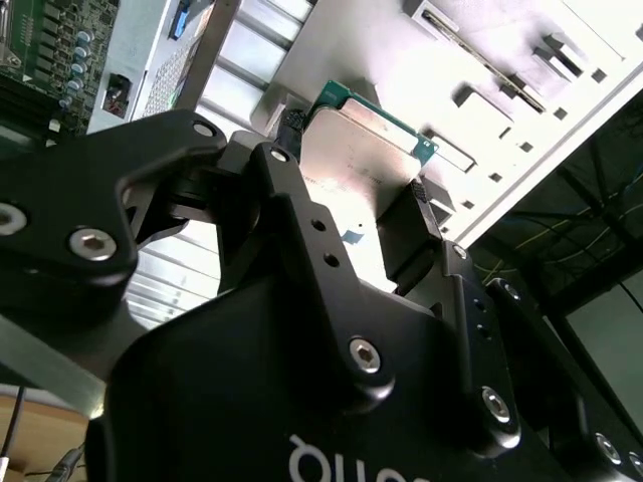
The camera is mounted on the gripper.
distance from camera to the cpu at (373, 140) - 5 in
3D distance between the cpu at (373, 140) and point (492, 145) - 11 in
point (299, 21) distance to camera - 12 in
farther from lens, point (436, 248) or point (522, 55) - Point (522, 55)
